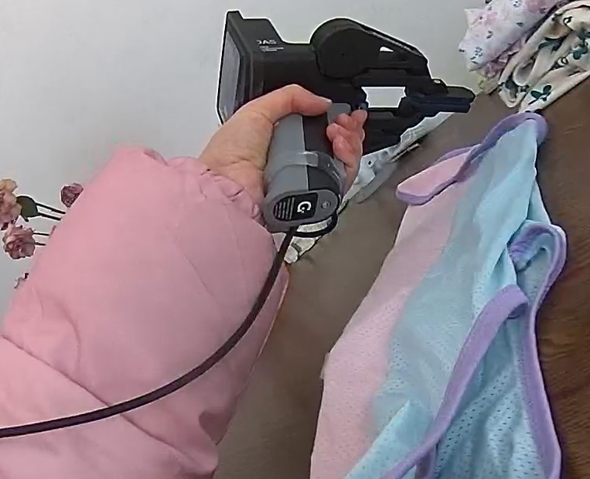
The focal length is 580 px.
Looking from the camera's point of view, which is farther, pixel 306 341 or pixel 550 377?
pixel 306 341

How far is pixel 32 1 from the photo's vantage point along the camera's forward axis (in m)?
1.027

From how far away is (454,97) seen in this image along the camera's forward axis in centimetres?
43.7

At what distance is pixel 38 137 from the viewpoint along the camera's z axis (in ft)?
4.170

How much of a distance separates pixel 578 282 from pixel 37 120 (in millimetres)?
1274

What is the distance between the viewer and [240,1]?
2.823 feet

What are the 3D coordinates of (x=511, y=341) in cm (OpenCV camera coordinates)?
(8.9, 4.1, 22.4)

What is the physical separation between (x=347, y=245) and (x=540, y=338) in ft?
1.584

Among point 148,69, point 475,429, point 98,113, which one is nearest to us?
point 475,429

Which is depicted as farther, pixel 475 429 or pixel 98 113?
pixel 98 113

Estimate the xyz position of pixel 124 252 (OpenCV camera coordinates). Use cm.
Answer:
(-8.8, 0.4, 29.2)

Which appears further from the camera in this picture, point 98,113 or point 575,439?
point 98,113

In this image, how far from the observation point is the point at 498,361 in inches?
8.59

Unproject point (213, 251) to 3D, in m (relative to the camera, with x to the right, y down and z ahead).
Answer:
(-0.042, 0.005, 0.302)

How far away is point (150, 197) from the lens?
1.018ft

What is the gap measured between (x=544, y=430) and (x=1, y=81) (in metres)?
1.369

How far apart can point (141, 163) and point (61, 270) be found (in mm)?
78

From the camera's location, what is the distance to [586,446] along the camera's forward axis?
0.532ft

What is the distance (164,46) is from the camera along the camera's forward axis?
3.193 feet

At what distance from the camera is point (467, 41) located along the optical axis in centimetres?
51.4

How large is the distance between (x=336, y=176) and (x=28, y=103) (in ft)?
3.700

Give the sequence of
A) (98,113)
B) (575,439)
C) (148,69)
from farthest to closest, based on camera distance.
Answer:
(98,113) → (148,69) → (575,439)

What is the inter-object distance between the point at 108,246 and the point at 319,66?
190 millimetres
